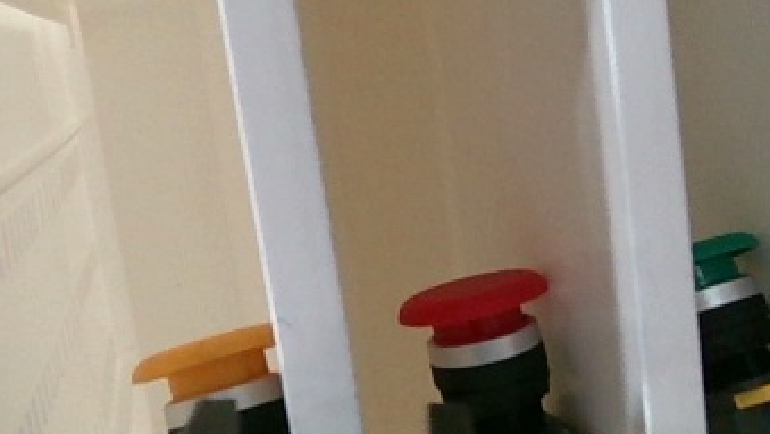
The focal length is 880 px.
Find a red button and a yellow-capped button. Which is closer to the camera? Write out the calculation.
Red button: pixel (478, 310), depth ≈ 21.2 cm
Yellow-capped button: pixel (205, 360), depth ≈ 19.2 cm
Depths: 19.2 < 21.2
Closer to the camera: yellow-capped button
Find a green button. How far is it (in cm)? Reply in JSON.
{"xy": [725, 262], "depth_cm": 24.0}
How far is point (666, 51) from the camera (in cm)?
15.7
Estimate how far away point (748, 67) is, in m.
0.231
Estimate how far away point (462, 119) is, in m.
0.279
